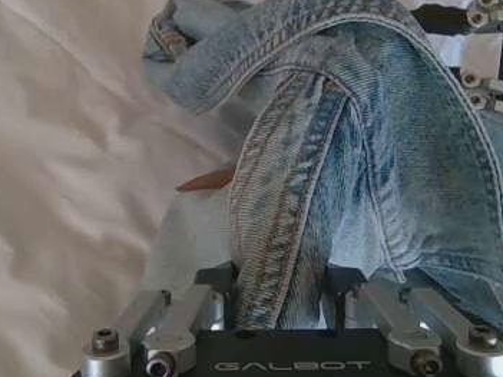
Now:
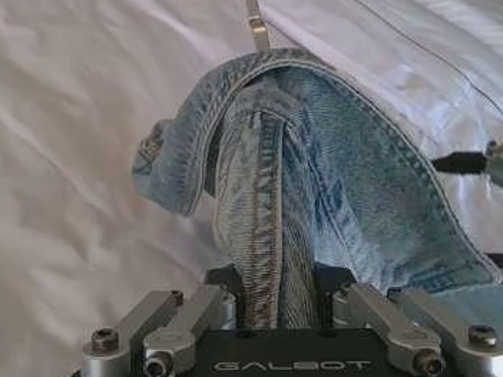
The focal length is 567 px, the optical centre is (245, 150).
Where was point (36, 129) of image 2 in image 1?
[36, 5]
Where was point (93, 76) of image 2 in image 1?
out of view
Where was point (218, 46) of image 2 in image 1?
out of view
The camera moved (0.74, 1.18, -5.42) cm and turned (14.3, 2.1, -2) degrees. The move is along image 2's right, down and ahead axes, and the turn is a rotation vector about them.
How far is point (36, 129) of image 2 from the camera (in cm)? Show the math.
Match in image 1: (36, 5)
Lens distortion: small
Corrected for the turn = (36, 5) rotated by (-14.3, -2.1, 2) degrees = (22, 141)
Shift in x = 22 - 36 = -14 px
Pixels from centre = 22 - 245 = -223 px
Depth = (focal length × move right - pixels from centre × move ahead) / shift = (567 × 0.74 - (-223) × (-5.42)) / (-14) = (419.58 - 1208.66) / (-14) = -789.08 / (-14) = 56.4 cm
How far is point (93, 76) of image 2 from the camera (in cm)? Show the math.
Match in image 1: out of view, so can't triangulate
Estimated depth ≈ 68.4 cm
